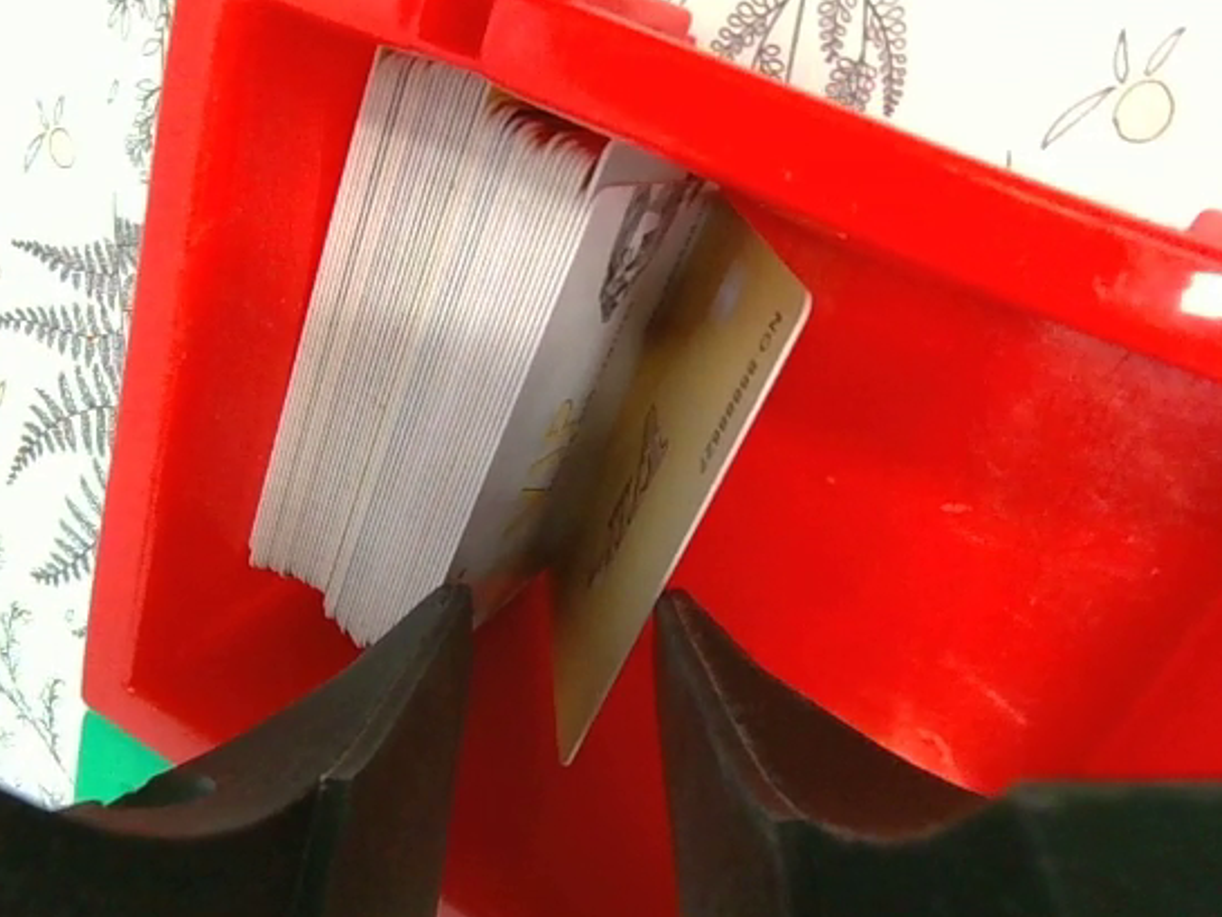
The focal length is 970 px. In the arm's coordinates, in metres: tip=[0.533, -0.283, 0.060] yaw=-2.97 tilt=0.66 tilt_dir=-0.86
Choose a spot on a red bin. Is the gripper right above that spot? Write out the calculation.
Red bin: at (1079, 510)
Spot straight below the gripper: (654, 500)
Gap right in the picture ≈ 0.075 m
Gap up in the picture ≈ 0.008 m
Picture right, in the arm's axes = (cos(yaw), sin(yaw)) = (cos(-2.97), sin(-2.97)) = (-0.985, -0.171)
Picture up, in the arm's axes = (-sin(yaw), cos(yaw)) = (0.171, -0.985)
Move = gap right × picture right + gap up × picture up = 0.075 × (-0.985, -0.171) + 0.008 × (0.171, -0.985) = (-0.073, -0.021) m
New position = tip + move = (0.533, -0.283) + (-0.073, -0.021) = (0.460, -0.304) m
Distance to move = √((-0.073)² + (-0.021)²) = 0.076 m
Lined up (within 0.02 m)? 0.076 ≥ 0.02, so no
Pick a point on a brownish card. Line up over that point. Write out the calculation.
Brownish card: at (676, 465)
Spot straight below the gripper: (654, 500)
Gap right in the picture ≈ 0.017 m
Gap up in the picture ≈ 0.023 m
Picture right, in the arm's axes = (cos(yaw), sin(yaw)) = (cos(-2.97), sin(-2.97)) = (-0.985, -0.171)
Picture up, in the arm's axes = (-sin(yaw), cos(yaw)) = (0.171, -0.985)
Move = gap right × picture right + gap up × picture up = 0.017 × (-0.985, -0.171) + 0.023 × (0.171, -0.985) = (-0.013, -0.026) m
New position = tip + move = (0.533, -0.283) + (-0.013, -0.026) = (0.520, -0.309) m
Distance to move = √((-0.013)² + (-0.026)²) = 0.029 m
Lined up before moving (within 0.02 m)? 0.029 ≥ 0.02, so no
